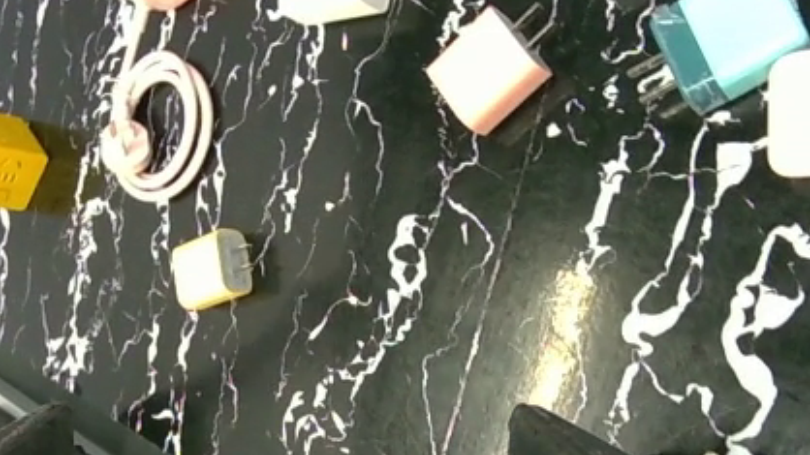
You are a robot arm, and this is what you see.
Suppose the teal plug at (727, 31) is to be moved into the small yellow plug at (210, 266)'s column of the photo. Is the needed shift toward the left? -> yes
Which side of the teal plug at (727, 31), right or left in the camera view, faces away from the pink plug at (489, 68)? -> right
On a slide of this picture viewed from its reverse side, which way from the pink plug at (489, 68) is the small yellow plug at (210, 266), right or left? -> right
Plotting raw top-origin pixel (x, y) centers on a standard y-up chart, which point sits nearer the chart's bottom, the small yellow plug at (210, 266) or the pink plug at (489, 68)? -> the pink plug
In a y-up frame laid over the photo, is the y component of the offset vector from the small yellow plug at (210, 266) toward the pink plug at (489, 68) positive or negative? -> positive
